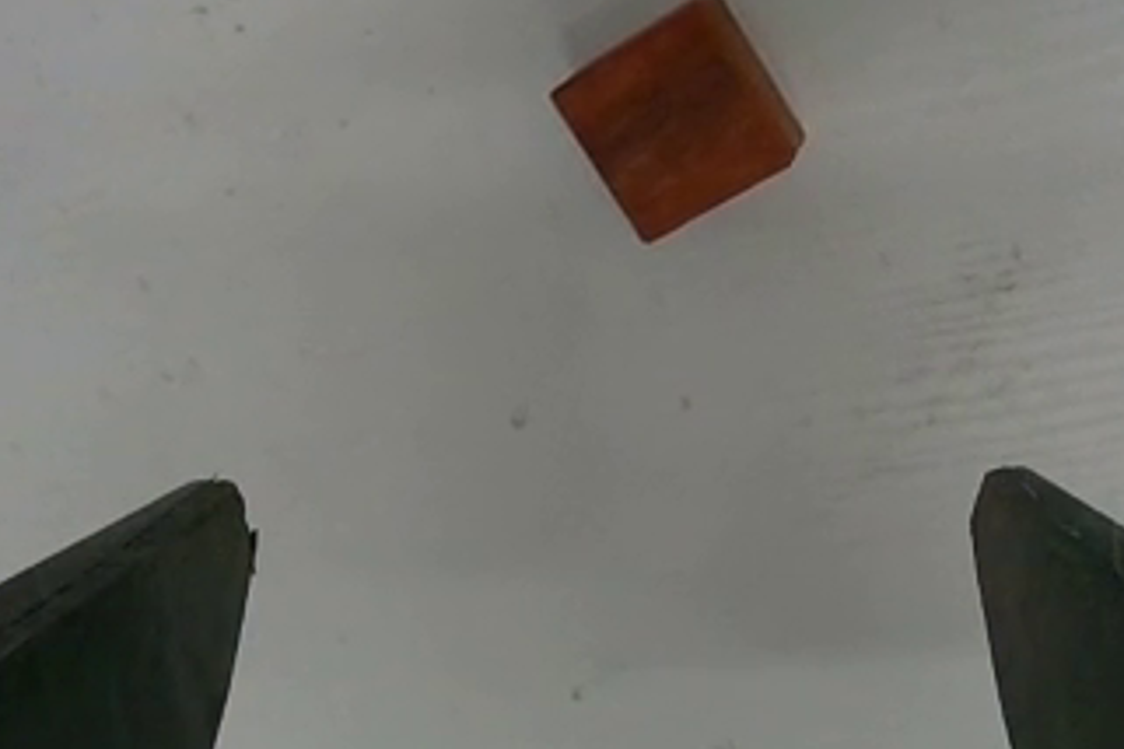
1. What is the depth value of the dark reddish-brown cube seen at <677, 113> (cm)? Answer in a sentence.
The dark reddish-brown cube seen at <677, 113> lies at roughly 21.8 cm from the camera.
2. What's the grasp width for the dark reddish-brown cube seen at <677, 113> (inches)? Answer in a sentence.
The dark reddish-brown cube seen at <677, 113> is roughly 1.2 in across.
